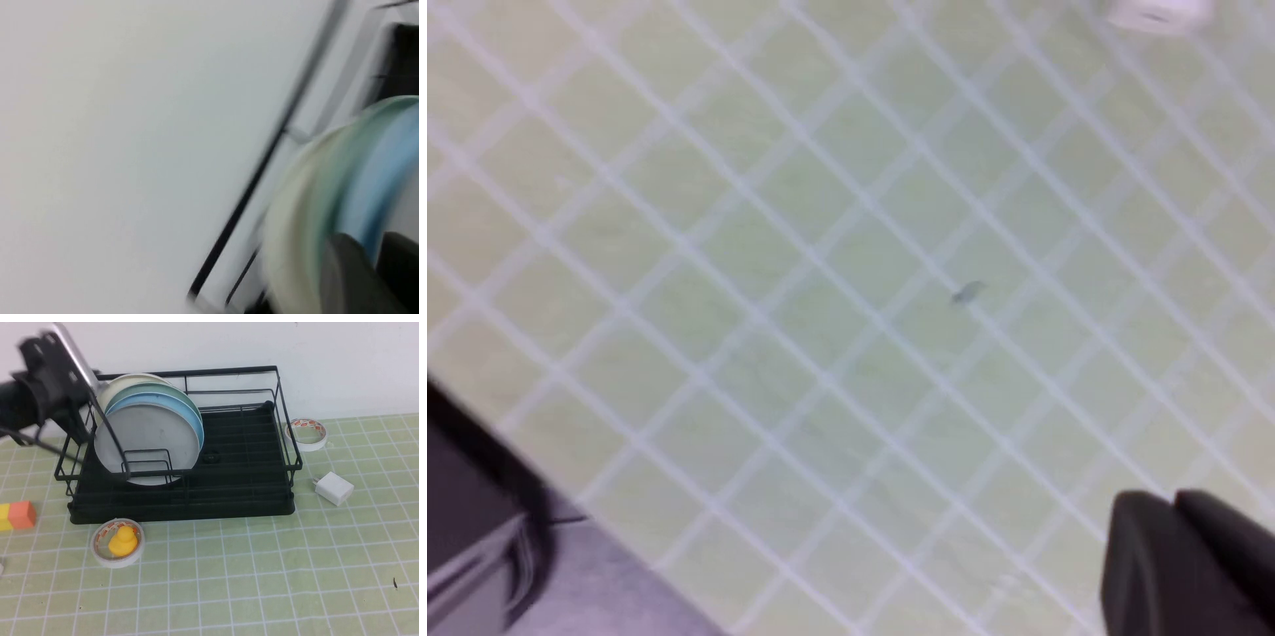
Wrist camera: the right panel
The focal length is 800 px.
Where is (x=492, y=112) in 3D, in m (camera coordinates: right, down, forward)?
(-0.161, -0.101, 0.366)

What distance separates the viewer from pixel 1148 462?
1.478ft

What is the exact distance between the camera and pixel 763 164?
398 millimetres

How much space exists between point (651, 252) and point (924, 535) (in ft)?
0.647

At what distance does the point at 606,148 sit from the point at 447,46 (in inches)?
3.14

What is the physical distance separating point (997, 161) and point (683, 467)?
227 mm

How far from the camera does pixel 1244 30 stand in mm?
476

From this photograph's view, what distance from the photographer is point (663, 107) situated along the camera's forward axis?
15.19 inches

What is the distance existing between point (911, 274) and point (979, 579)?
164 mm

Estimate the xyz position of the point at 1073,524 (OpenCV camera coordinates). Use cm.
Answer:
(12.2, 10.2, 43.8)

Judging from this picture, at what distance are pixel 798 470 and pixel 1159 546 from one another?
12.17 inches

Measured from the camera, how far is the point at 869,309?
1.344ft

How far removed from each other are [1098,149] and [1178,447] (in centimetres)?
17.3

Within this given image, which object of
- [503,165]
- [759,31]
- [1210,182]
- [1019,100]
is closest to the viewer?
[503,165]

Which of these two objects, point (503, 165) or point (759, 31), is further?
point (759, 31)

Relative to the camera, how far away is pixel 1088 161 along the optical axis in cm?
44.6

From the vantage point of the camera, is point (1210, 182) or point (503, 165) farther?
point (1210, 182)

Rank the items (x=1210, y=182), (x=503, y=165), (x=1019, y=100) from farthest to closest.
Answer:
(x=1210, y=182), (x=1019, y=100), (x=503, y=165)

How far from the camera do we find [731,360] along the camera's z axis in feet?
1.280

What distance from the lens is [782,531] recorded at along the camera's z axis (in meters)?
0.395

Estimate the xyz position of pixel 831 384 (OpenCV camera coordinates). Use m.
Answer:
(-0.008, 0.024, 0.403)

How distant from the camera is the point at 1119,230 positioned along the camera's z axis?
0.450 meters

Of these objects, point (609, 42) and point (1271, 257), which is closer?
point (609, 42)
